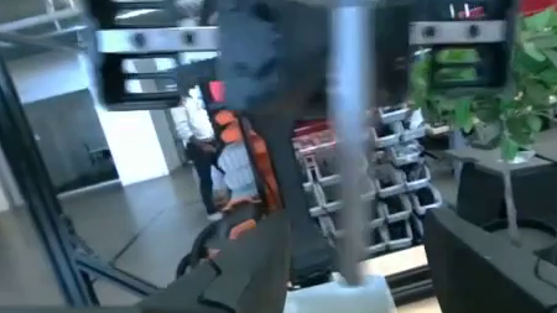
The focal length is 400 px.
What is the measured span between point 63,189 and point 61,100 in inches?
42.50

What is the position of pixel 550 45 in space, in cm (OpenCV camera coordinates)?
(33.1, -13.6, 45.5)

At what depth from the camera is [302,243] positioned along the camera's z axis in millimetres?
641

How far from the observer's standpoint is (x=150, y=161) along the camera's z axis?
5.21 metres

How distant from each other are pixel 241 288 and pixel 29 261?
16.696ft

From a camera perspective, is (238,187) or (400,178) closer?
(400,178)

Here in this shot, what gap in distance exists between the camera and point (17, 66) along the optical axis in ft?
15.78

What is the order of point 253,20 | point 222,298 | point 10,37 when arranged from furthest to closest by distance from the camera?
1. point 10,37
2. point 253,20
3. point 222,298

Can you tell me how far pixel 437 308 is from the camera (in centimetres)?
61.7

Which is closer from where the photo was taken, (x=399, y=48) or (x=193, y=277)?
(x=193, y=277)

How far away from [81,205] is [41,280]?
1.82 metres

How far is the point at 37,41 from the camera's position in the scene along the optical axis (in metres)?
4.50

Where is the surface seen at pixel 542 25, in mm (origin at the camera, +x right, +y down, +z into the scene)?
(337, -168, 478)

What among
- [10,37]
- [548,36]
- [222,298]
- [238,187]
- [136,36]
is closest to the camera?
[222,298]

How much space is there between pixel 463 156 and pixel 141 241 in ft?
10.45

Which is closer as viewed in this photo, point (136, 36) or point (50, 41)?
point (136, 36)

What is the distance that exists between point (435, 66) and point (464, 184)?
1993 mm

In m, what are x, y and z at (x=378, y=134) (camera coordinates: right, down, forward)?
(0.573, -0.127, 2.250)

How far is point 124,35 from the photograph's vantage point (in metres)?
0.17

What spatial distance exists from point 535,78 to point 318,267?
419 mm

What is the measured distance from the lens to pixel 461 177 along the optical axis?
2005 millimetres

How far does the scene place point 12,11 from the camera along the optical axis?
13.798 ft

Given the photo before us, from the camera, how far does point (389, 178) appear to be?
2.31 meters
